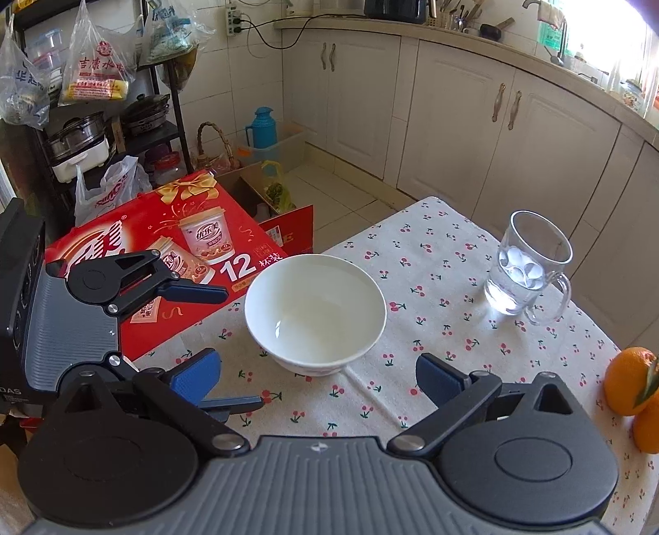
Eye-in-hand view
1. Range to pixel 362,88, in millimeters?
1140 millimeters.
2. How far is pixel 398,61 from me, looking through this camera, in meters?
About 0.932 meters.
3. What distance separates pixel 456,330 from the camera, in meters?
Pixel 456,330 sits about 0.293 meters away.
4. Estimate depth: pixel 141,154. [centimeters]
The camera is 115.5 centimeters from pixel 141,154.
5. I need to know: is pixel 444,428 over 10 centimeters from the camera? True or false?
False
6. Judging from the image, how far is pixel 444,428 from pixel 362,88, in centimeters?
~140.3 centimeters
